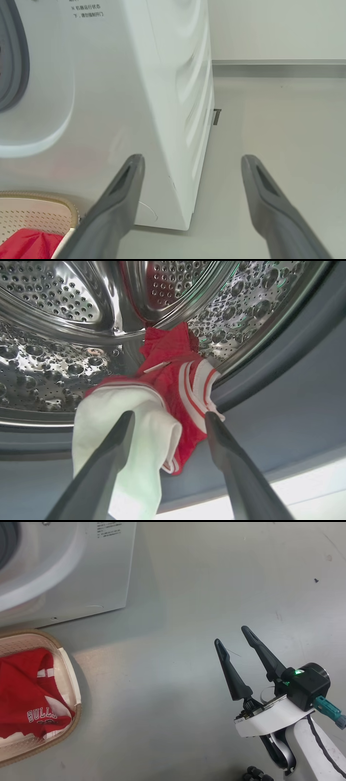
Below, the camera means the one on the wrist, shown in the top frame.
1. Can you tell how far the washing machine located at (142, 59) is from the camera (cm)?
26.7
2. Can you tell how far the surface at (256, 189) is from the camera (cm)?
9.5
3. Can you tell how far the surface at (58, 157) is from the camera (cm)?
39.5
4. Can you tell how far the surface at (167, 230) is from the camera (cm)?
51.6
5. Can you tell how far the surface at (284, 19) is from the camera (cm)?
75.7
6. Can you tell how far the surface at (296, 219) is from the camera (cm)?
7.7
